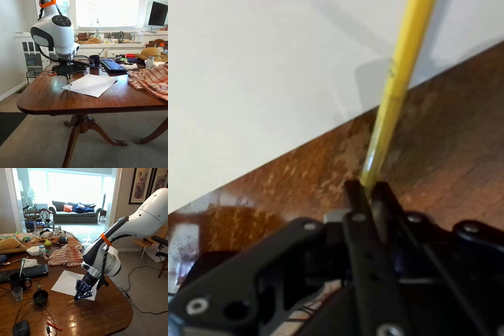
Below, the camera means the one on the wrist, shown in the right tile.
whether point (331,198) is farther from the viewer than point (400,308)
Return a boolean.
true
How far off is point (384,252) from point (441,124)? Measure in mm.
roughly 72 mm
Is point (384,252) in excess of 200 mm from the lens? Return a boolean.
false
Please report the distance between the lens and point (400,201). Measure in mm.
It's 202 mm away.
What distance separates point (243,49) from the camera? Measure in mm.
It's 123 mm away.
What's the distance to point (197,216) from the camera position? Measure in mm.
About 230 mm from the camera.
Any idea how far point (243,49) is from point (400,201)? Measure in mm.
It's about 123 mm.
